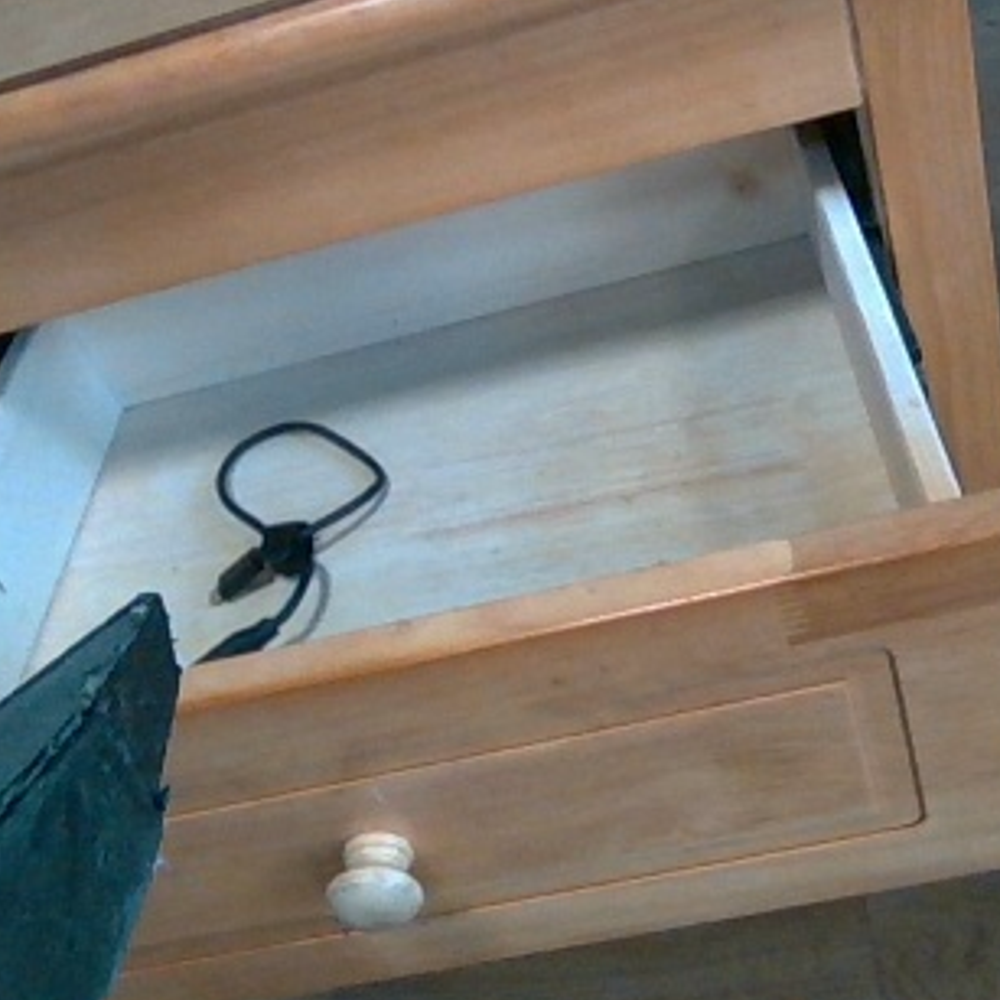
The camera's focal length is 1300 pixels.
Input: Does a 1 centimeter opening suffice to grasp the round knob across its width? True or false?
Output: false
